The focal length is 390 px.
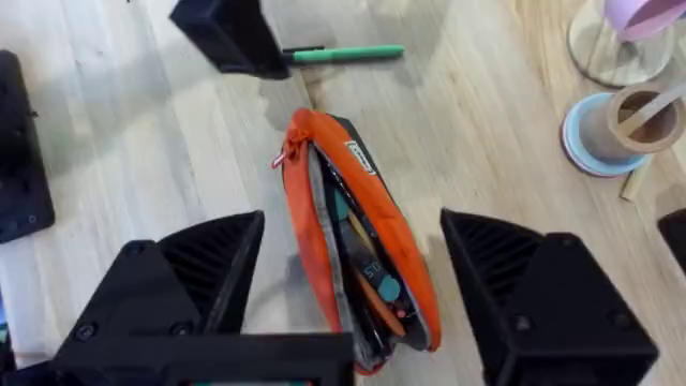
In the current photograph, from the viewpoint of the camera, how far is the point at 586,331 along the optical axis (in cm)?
10.5

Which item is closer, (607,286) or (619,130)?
(607,286)

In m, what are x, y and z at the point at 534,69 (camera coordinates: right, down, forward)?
(0.189, -0.120, 0.398)

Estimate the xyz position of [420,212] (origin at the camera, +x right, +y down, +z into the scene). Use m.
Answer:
(0.072, 0.025, 0.385)

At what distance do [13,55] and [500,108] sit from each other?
1.704 ft

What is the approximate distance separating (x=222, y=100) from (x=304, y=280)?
0.205 meters

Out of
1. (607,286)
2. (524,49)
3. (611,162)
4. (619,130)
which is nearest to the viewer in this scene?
(607,286)

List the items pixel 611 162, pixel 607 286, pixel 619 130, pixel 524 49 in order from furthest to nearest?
pixel 524 49, pixel 611 162, pixel 619 130, pixel 607 286

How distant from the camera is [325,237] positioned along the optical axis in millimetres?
299

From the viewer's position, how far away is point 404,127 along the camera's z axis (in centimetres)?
39.7

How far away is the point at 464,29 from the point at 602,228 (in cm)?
24.0

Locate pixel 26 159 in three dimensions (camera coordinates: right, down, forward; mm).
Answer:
(-329, -29, 401)

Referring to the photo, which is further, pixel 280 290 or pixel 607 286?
pixel 280 290

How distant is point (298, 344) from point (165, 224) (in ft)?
1.138

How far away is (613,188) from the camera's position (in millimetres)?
378

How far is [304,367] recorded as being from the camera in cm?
9.1

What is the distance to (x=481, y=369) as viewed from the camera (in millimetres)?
363

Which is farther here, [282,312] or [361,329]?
[282,312]

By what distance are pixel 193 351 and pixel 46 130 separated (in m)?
0.439

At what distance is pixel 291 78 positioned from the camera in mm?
411

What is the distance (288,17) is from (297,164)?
19.5 cm

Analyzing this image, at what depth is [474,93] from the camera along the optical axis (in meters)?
0.398

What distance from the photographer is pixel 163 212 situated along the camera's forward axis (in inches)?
15.71
